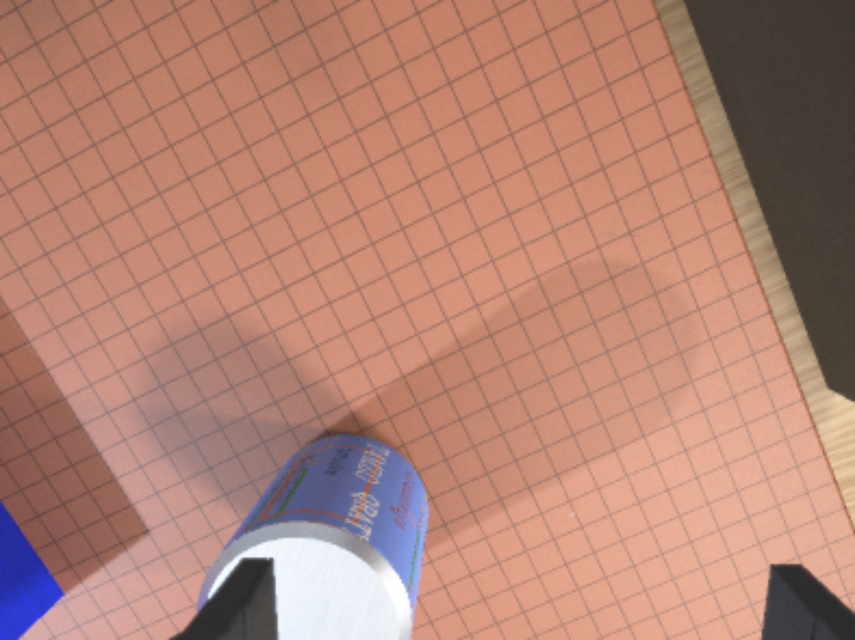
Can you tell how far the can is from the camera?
25.9 centimeters
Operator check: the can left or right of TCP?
Left
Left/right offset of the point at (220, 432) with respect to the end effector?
Left by 12.3 centimeters
